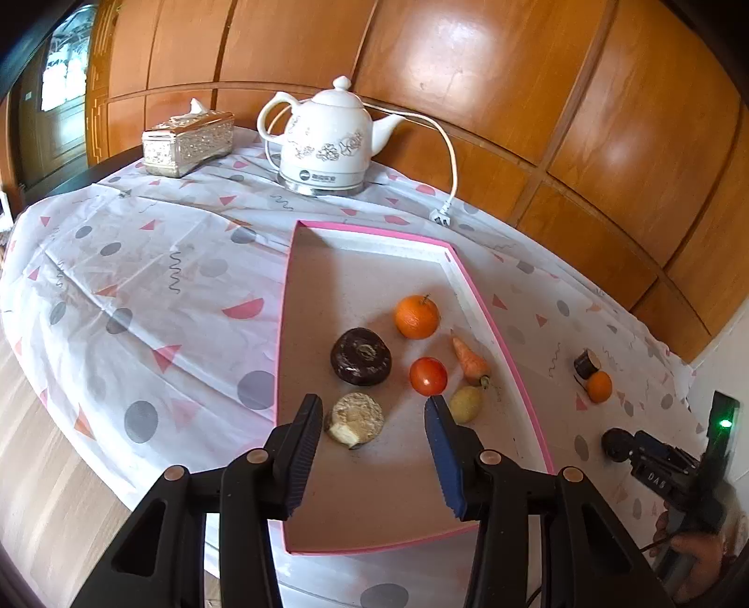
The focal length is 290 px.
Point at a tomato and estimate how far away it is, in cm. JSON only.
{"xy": [427, 374], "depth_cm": 20.5}
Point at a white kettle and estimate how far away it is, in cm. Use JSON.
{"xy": [328, 142], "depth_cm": 35.0}
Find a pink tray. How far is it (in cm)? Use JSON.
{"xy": [375, 497], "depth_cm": 15.8}
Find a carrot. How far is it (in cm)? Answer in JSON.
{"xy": [474, 366], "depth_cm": 22.9}
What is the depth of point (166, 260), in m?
0.245
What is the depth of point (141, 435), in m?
0.137
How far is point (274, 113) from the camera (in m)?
0.441
